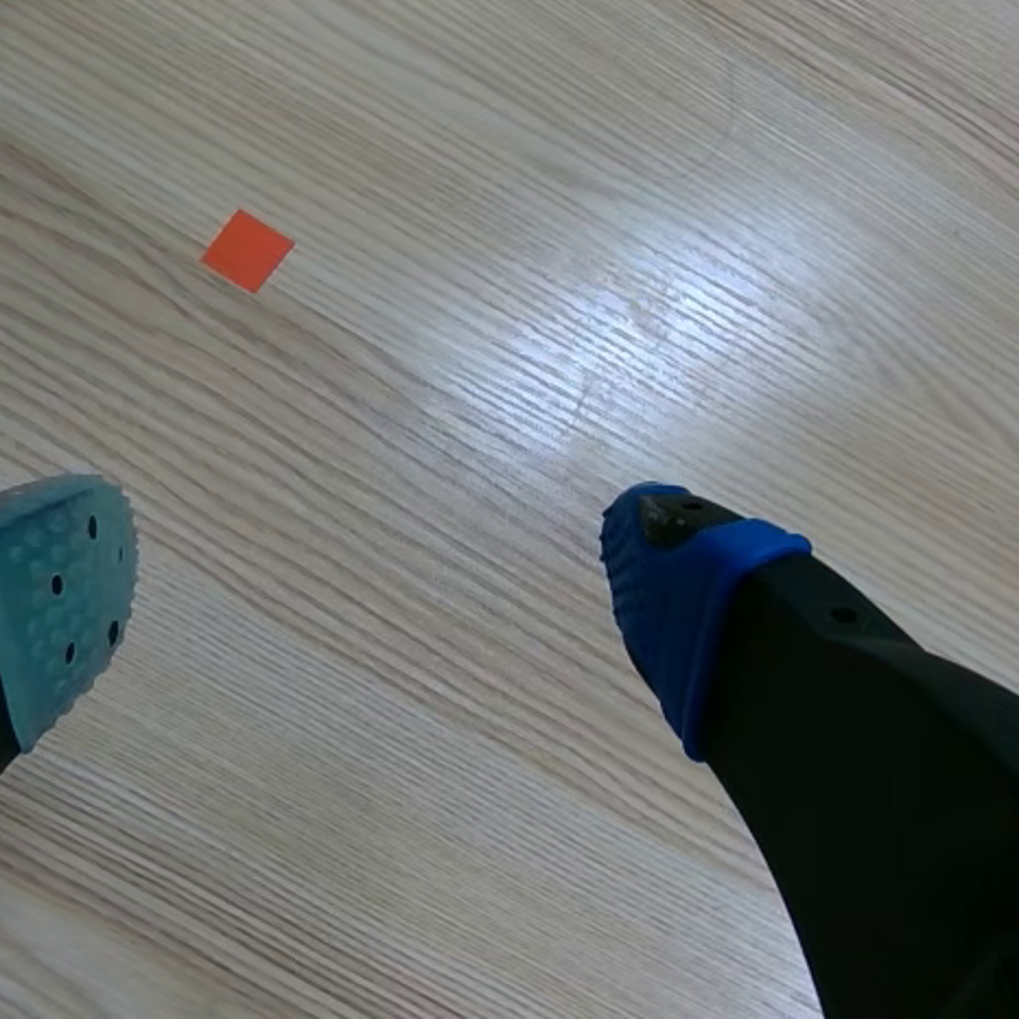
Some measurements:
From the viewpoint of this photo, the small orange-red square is 0.25 m away.
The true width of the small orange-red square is 0.02 m.
